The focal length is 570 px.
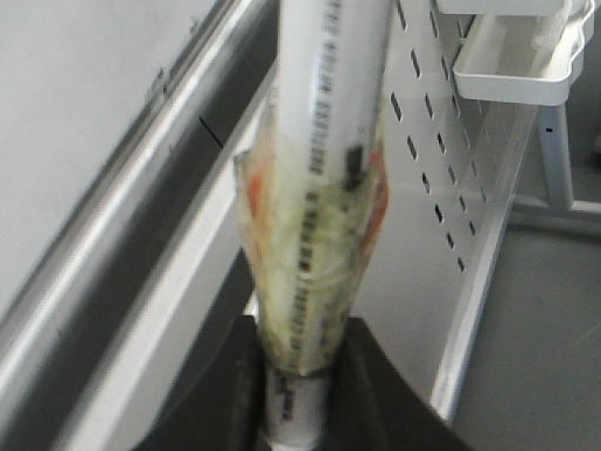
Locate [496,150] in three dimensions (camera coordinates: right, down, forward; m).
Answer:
(0.198, -0.076, 0.580)

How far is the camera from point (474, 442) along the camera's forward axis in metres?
0.859

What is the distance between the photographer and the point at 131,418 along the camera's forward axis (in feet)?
0.680

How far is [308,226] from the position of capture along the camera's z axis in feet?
0.288

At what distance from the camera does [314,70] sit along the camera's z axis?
7.6 centimetres

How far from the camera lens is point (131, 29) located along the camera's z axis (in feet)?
0.603

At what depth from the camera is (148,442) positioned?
7.2cm

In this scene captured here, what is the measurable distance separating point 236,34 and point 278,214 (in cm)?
15.1

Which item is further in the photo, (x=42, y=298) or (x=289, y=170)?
(x=42, y=298)

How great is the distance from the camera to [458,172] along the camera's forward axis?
0.495 meters

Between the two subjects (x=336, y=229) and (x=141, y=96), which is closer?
(x=336, y=229)

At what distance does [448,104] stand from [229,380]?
406 mm

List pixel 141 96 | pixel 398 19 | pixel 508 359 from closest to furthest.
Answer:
pixel 141 96, pixel 398 19, pixel 508 359

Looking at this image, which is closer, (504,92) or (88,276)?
(88,276)

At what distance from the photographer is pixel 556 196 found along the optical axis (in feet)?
3.012

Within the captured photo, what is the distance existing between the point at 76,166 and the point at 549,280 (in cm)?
90.0

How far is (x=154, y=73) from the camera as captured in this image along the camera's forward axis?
0.195 m

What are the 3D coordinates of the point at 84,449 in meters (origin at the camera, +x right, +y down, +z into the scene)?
(-0.072, 0.075, 0.199)

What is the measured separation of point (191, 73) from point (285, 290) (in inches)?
5.28

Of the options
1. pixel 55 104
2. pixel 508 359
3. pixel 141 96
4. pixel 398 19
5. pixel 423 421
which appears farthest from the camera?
pixel 508 359

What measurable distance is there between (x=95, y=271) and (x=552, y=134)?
75.7cm

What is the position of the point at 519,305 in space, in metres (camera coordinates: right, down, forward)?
(0.350, 0.127, 0.931)
